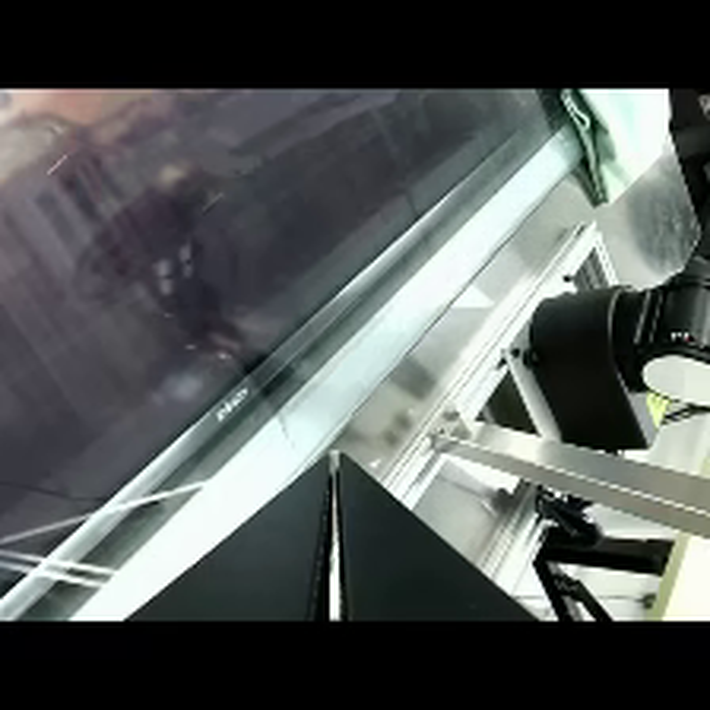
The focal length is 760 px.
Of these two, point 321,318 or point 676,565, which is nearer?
point 321,318

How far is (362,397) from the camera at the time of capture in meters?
0.514

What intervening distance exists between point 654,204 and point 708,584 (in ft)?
1.523

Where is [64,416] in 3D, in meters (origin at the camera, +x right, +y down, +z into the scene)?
(-0.134, 0.025, 0.382)

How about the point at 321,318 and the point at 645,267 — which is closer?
the point at 321,318

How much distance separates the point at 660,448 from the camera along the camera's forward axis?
0.919m

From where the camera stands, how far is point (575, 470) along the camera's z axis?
1.448 feet

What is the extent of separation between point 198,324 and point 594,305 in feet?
1.127

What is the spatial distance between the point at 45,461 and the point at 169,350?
0.093 m

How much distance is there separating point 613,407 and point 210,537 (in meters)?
0.370

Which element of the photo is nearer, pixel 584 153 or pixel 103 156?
pixel 103 156

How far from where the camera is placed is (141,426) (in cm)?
41.3

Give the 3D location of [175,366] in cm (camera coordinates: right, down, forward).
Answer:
(-8.8, -0.1, 43.2)

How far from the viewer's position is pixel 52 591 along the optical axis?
14.54 inches

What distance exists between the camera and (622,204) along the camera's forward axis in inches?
35.18

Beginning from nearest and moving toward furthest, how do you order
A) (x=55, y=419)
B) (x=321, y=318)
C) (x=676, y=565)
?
(x=55, y=419) < (x=321, y=318) < (x=676, y=565)

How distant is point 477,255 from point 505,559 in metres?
0.252

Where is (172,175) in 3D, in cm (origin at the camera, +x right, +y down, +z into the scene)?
(-9.2, -11.1, 44.1)

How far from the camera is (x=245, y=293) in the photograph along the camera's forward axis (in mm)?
473

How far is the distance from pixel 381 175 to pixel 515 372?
195 mm

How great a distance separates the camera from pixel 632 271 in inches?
35.16

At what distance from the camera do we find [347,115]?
1.824ft

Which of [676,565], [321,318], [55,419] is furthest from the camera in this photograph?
[676,565]
